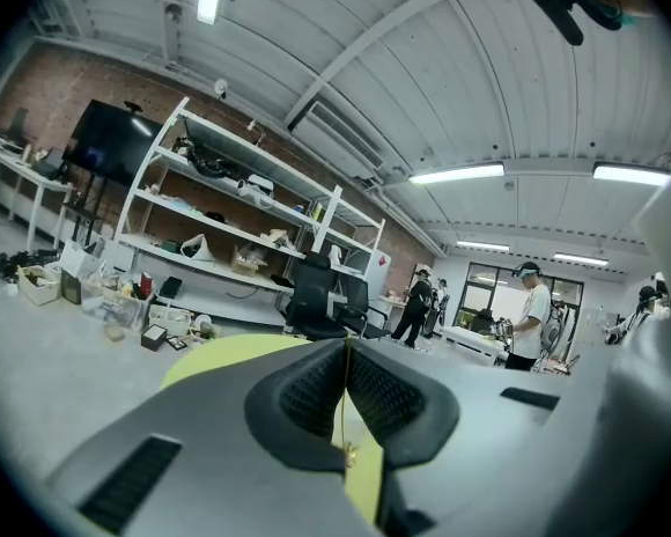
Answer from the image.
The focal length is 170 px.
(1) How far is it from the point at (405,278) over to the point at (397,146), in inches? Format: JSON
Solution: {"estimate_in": 156.3}
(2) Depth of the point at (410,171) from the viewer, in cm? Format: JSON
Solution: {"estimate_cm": 274.2}
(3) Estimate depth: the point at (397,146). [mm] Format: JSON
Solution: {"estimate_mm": 2306}
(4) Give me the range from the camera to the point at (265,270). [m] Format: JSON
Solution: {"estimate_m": 2.624}
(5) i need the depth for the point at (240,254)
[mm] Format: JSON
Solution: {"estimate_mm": 2023}
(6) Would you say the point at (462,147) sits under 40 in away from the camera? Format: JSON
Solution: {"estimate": false}
